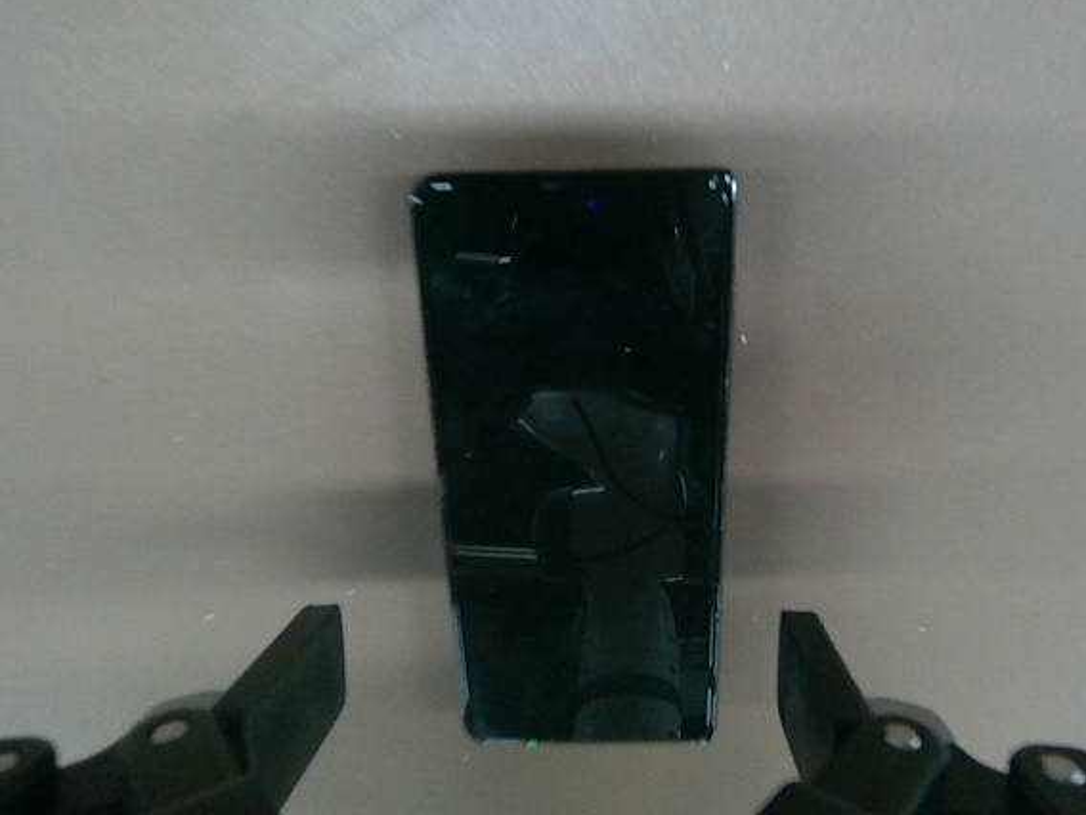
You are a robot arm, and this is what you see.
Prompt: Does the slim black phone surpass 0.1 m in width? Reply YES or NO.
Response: NO

